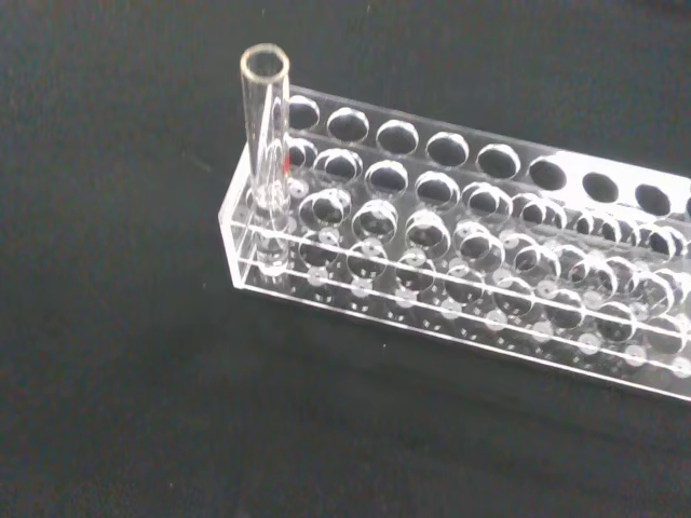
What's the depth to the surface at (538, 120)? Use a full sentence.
From the lens, the surface at (538, 120) is about 41 cm away.
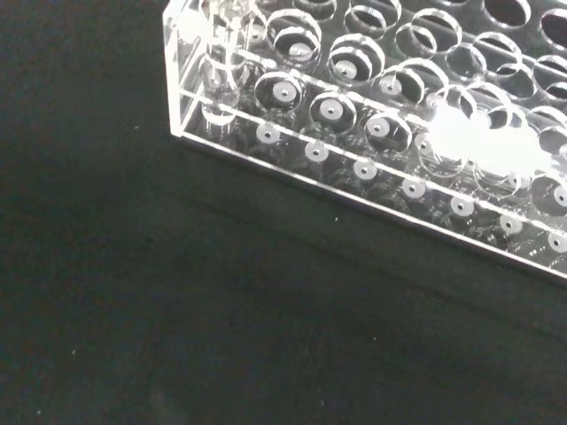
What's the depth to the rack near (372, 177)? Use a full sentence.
From the lens, the rack near (372, 177) is about 25 cm away.
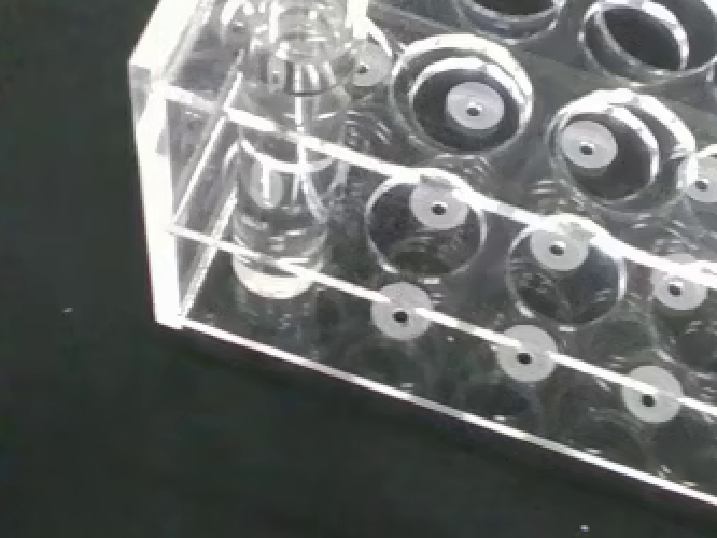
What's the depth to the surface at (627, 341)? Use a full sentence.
From the lens, the surface at (627, 341) is about 21 cm away.
